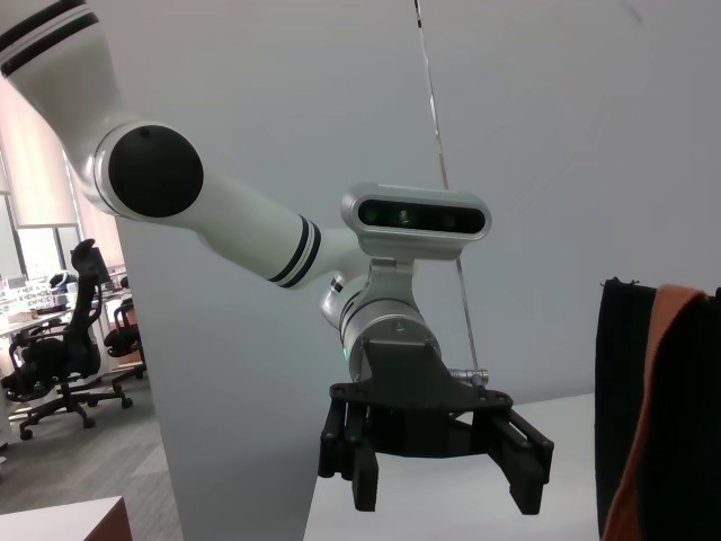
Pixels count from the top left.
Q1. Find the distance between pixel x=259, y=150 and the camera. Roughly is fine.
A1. 78 centimeters

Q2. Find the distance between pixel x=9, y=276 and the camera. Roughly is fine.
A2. 386 centimeters

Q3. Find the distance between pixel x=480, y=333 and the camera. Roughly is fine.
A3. 80 centimeters

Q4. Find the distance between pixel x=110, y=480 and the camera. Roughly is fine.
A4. 234 centimeters

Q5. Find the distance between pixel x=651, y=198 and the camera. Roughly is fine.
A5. 78 centimeters

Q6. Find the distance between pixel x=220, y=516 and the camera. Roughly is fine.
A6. 84 centimeters

